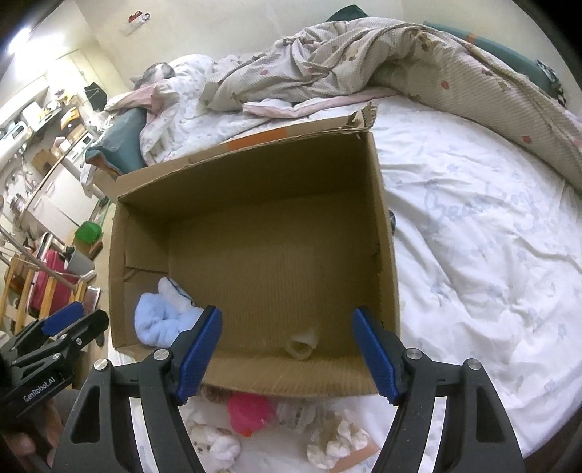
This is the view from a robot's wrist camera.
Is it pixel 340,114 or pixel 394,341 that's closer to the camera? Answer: pixel 394,341
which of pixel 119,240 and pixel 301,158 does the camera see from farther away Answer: pixel 119,240
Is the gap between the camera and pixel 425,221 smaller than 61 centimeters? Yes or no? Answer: Yes
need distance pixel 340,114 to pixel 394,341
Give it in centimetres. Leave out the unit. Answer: 54.9
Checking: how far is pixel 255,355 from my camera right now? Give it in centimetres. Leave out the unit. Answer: 22.1
